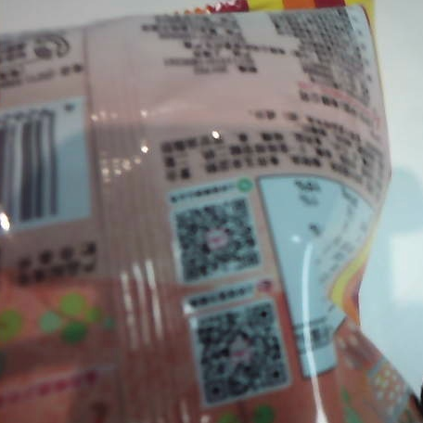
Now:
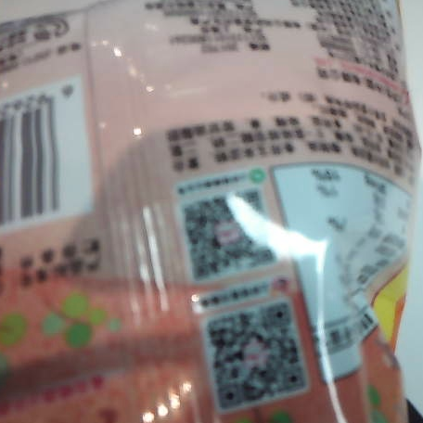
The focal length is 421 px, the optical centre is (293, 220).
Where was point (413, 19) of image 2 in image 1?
out of view
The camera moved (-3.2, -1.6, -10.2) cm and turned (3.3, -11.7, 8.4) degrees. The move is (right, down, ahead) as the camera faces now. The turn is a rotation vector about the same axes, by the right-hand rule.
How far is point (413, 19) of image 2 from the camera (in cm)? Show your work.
Same point in image 1: out of view, so can't triangulate
Depth by eye ≈ 30.4 cm
